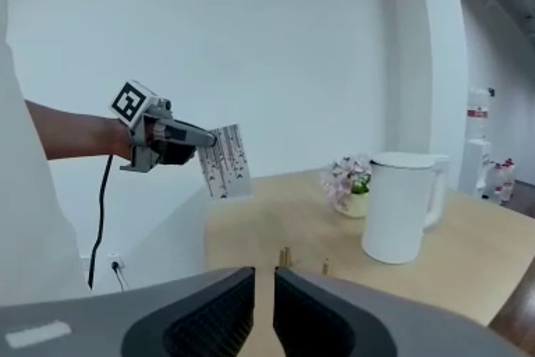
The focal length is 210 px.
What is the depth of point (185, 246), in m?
1.093
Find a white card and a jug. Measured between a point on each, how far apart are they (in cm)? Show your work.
White card: pixel (226, 169), depth ≈ 37.1 cm
Jug: pixel (408, 184), depth ≈ 36.0 cm
Gap across the image ≈ 34.8 cm
Depth gap = 37.1 − 36.0 = 1.1 cm
Distance = √(gap across the image² + depth gap²) = √(34.8² + 1.1²) = 34.8 cm
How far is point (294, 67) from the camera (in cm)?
104.0
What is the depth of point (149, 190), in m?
0.983
